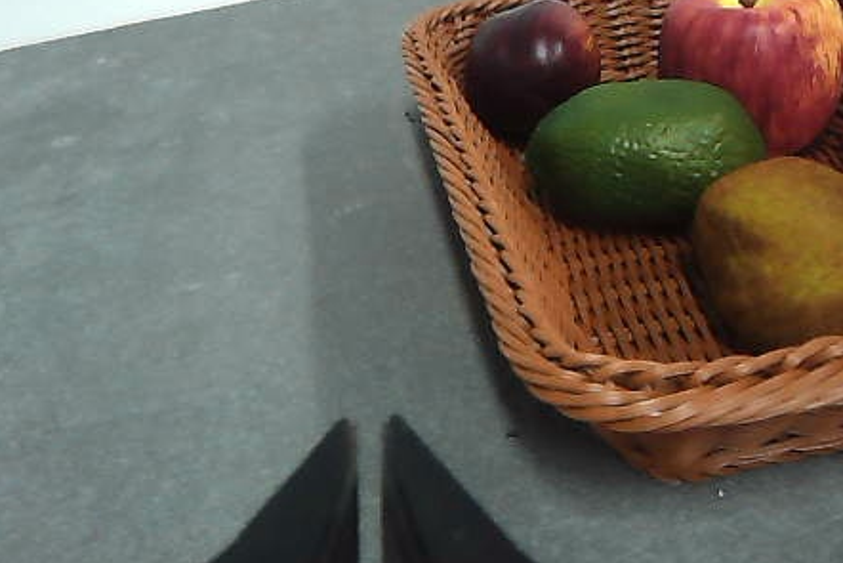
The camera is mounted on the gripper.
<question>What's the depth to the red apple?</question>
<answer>12.8 in</answer>
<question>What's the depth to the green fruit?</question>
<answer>12.1 in</answer>
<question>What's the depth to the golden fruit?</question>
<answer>9.7 in</answer>
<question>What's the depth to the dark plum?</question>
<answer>14.9 in</answer>
